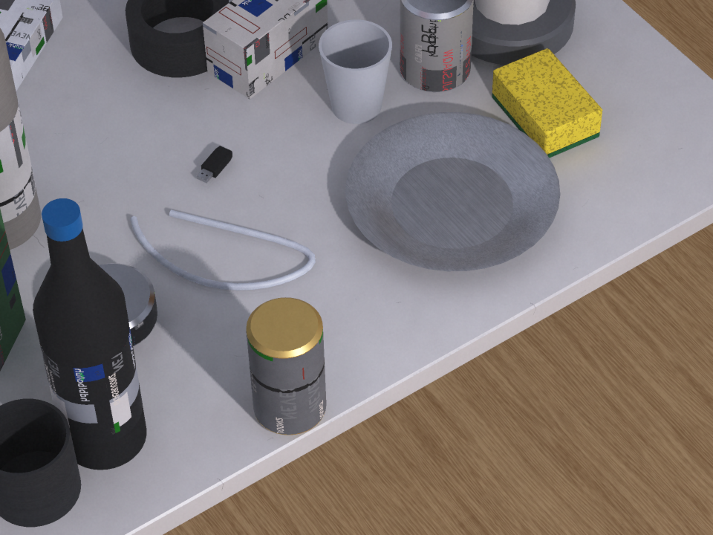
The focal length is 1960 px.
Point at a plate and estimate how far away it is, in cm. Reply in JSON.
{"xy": [452, 192], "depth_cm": 193.7}
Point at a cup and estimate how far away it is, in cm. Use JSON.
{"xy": [356, 68], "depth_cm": 193.2}
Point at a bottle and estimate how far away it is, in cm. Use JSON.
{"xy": [88, 346], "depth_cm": 160.1}
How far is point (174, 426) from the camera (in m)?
1.765
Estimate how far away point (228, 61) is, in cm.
201.1
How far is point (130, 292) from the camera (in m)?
1.821
